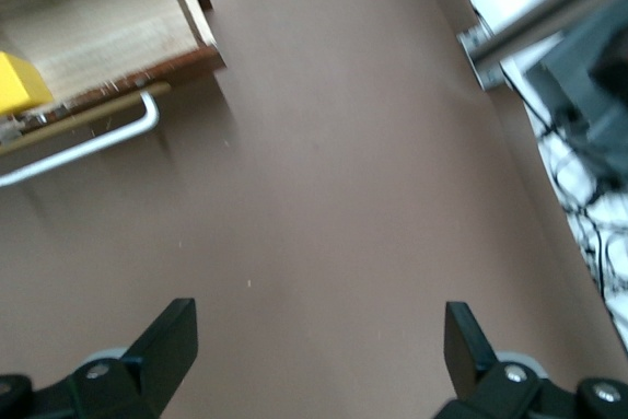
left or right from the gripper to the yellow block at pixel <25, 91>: left
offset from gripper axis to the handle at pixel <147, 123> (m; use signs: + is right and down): -0.20, -0.06
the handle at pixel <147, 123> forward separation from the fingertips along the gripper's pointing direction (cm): 28
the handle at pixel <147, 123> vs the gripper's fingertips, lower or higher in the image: higher
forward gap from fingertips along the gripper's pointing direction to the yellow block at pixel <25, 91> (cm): 23
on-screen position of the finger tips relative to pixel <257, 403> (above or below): above
